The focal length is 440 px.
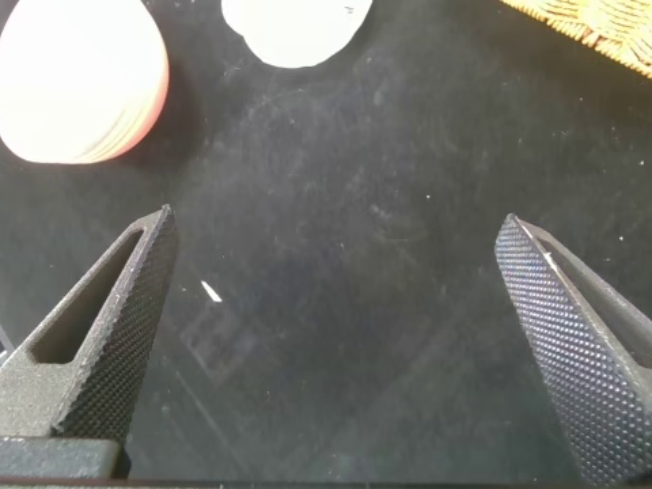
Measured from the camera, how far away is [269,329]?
29.9 cm

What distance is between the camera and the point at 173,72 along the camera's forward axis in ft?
1.18

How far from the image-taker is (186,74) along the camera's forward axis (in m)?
0.35

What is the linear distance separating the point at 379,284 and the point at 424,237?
0.04m

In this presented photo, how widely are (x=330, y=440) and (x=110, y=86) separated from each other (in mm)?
280

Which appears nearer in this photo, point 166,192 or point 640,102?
point 640,102

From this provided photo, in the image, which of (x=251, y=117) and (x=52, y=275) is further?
(x=52, y=275)

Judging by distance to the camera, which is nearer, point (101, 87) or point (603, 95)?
point (603, 95)

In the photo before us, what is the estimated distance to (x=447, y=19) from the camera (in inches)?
10.95

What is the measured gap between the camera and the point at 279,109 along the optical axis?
1.036 feet

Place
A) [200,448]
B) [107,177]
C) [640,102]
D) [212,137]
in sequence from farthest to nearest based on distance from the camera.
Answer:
1. [107,177]
2. [212,137]
3. [200,448]
4. [640,102]

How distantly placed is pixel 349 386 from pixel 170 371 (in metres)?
0.14

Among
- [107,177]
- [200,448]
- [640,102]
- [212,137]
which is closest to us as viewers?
[640,102]

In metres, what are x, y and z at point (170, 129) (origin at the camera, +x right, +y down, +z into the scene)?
(-0.126, -0.093, 0.351)

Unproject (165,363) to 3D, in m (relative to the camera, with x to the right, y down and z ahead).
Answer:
(-0.123, 0.090, 0.329)

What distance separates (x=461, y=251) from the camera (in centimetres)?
25.9

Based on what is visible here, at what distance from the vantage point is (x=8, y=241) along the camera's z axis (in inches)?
16.19

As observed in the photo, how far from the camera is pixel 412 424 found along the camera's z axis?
0.26m

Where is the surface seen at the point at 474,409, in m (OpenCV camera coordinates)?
(0.082, 0.091, 0.247)

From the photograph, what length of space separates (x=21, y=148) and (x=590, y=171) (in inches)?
14.52

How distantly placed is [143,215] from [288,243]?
135mm

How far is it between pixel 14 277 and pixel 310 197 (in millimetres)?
312

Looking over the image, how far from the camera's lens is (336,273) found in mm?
286
